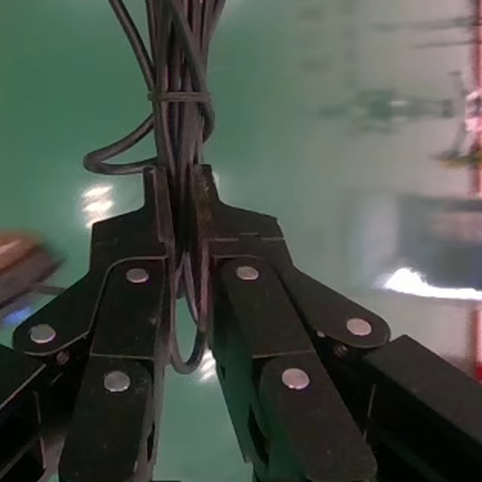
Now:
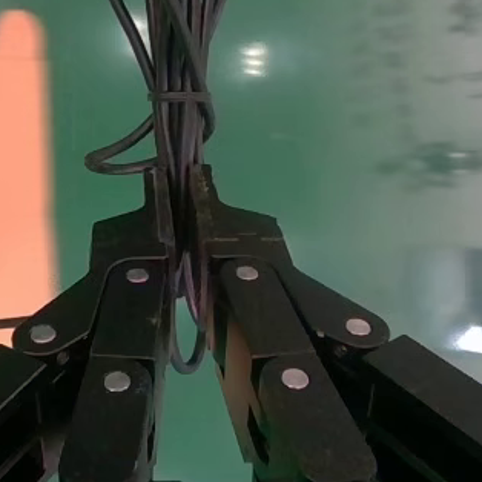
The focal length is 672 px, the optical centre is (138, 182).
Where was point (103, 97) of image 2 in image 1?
out of view
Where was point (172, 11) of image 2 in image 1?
on the gripper
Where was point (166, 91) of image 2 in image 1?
on the gripper
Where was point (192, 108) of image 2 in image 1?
on the gripper
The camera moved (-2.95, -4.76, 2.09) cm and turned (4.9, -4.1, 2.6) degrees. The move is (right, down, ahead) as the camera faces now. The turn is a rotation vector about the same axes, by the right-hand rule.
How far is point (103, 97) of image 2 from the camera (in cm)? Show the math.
Match in image 1: out of view, so can't triangulate
Depth by eye ~ 65.0 cm
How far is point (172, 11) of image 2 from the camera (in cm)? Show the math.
Match in image 1: it moves with the camera, so can't triangulate
Depth by eye ~ 13.9 cm
